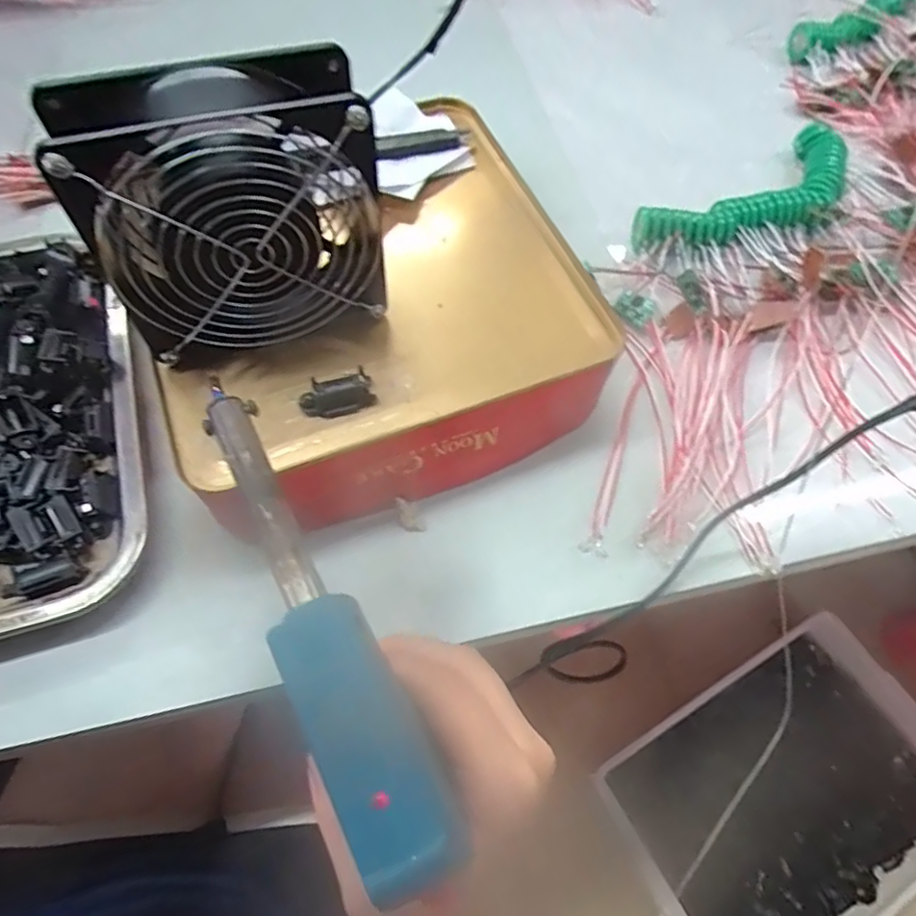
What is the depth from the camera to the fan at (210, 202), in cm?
27.2
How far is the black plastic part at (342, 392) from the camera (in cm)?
29.7
